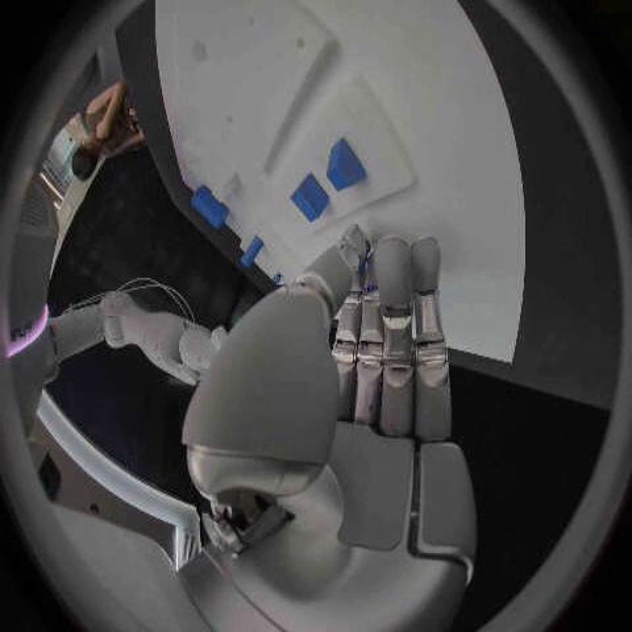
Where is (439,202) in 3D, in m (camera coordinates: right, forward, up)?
(0.066, 0.079, 0.051)

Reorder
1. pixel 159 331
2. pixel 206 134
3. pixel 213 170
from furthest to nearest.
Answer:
1. pixel 159 331
2. pixel 213 170
3. pixel 206 134

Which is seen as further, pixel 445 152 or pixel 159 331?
pixel 159 331

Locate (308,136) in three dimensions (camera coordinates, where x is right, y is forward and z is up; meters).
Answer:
(-0.006, 0.085, 0.085)

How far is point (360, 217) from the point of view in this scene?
126 mm

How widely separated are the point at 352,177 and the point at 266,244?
0.663ft

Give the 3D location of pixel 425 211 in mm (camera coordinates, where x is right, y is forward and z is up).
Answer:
(63, 89, 50)

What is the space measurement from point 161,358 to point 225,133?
39.7 centimetres

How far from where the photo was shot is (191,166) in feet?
0.629

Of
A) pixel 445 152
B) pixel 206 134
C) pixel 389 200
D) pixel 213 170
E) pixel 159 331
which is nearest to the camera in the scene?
pixel 445 152

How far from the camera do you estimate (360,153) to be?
7.9 cm

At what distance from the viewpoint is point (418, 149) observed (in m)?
0.066

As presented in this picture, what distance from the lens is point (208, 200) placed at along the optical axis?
0.223m

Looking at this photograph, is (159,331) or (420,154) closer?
(420,154)

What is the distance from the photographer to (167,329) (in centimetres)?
33.7

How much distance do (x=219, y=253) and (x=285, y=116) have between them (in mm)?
710

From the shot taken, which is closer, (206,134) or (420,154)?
(420,154)

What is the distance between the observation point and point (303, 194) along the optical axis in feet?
0.345

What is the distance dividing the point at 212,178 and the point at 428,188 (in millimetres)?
255

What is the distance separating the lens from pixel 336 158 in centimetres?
7.4

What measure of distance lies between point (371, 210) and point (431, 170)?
48mm

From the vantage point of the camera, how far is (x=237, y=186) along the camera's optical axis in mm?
180

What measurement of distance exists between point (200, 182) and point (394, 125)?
293 millimetres
